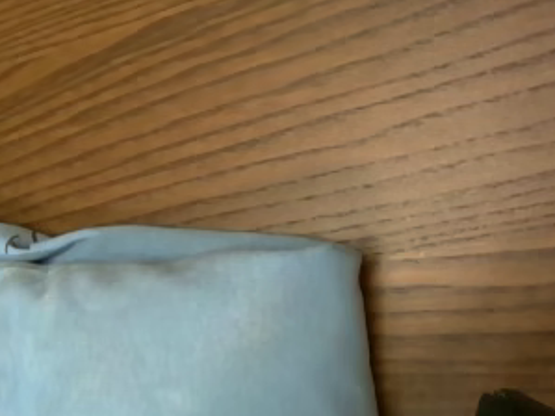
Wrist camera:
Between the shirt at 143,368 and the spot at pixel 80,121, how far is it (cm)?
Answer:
It comes to 12.4 centimeters.
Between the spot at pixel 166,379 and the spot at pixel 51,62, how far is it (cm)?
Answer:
It comes to 16.8 centimeters.
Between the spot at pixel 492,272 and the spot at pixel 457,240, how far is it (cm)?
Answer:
It comes to 1.6 centimeters.
